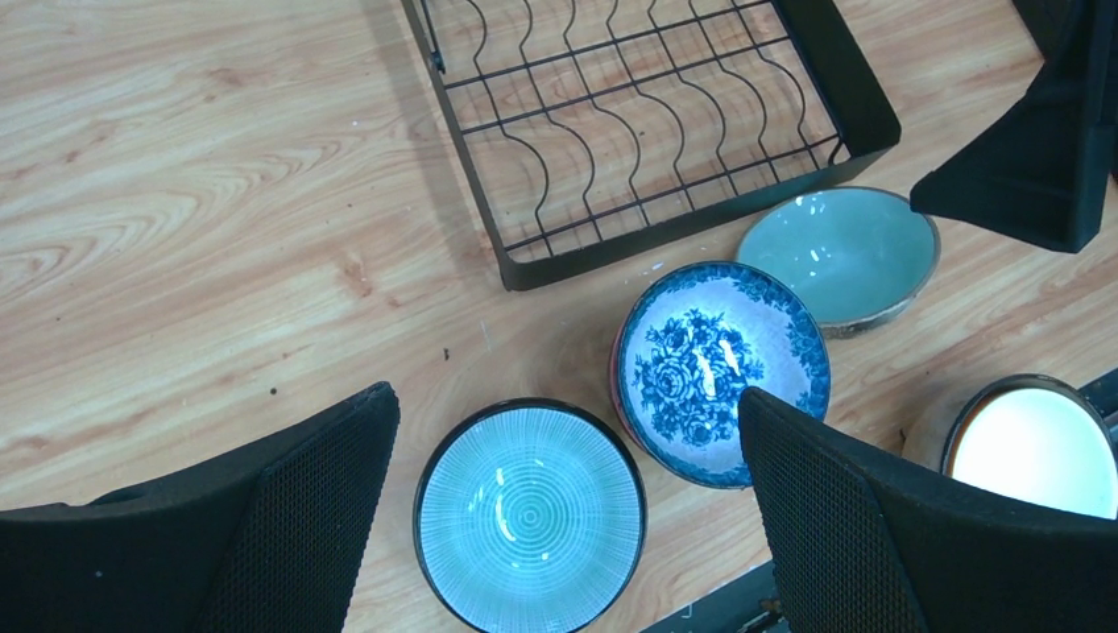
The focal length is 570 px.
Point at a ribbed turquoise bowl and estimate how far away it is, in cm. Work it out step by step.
Location: (530, 513)
Opposite edges: (413, 514), (645, 514)
Size in the image = 645 - 413 = 232 px
Real size ~ 11.6 cm
Depth = focal length * real size / size in the image = 570 * 11.6 / 232 = 28.5 cm
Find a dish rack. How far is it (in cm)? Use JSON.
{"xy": [857, 74], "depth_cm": 40.1}
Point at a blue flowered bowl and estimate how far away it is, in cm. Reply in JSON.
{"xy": [719, 369], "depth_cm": 33.4}
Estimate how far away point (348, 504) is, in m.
0.12
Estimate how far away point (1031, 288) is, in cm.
44.2
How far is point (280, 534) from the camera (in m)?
0.09
